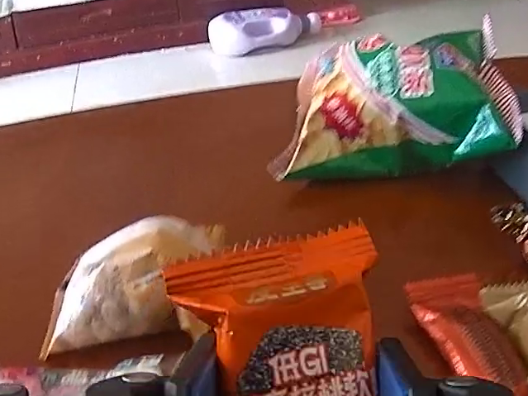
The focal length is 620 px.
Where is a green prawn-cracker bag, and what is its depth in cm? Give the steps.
Position in the image: (382, 107)
Opposite edges: (298, 120), (508, 85)
Apparent span = √((508 - 298)² + (120 - 85)²) = 213 px
Actual span ≈ 12.2 cm
Distance = focal length · actual span / apparent span = 620 · 12.2 / 213 = 35.5 cm
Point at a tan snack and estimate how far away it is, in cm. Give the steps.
Position in the image: (111, 294)
Opposite edges: (122, 229), (138, 336)
Apparent span = √((138 - 122)² + (336 - 229)²) = 108 px
Actual span ≈ 4.5 cm
Distance = focal length · actual span / apparent span = 620 · 4.5 / 108 = 25.8 cm
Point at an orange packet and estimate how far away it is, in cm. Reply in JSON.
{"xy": [286, 309], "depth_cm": 12.8}
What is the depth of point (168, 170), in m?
0.37
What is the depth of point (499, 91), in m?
0.33
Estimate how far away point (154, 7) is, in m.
1.76
